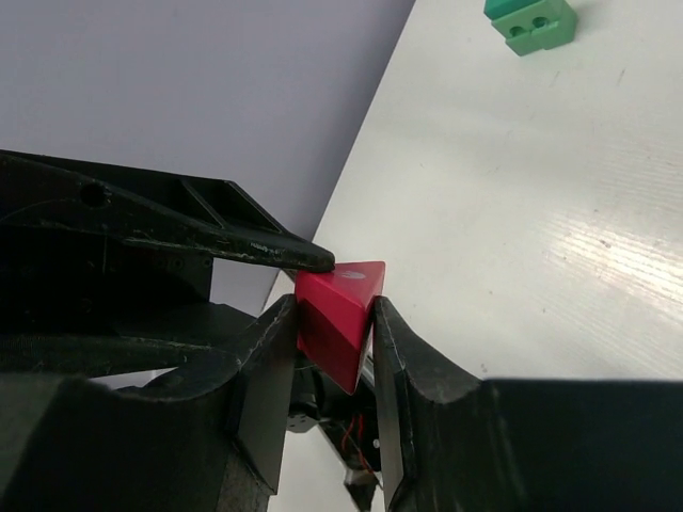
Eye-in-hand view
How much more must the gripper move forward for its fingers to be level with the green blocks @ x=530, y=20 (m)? Approx. 0.359 metres.
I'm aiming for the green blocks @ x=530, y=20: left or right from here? right
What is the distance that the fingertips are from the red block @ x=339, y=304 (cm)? About 1.6 centimetres from the red block @ x=339, y=304.
